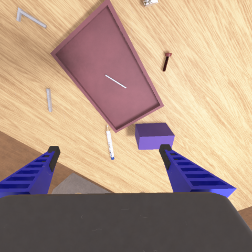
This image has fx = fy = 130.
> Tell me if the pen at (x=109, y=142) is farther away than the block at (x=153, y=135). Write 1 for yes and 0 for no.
1
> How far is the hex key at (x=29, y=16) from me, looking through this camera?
around 7.6 inches
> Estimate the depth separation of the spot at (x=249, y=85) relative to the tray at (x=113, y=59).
around 2.6 inches
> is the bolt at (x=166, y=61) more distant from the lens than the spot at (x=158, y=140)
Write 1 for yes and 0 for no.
0
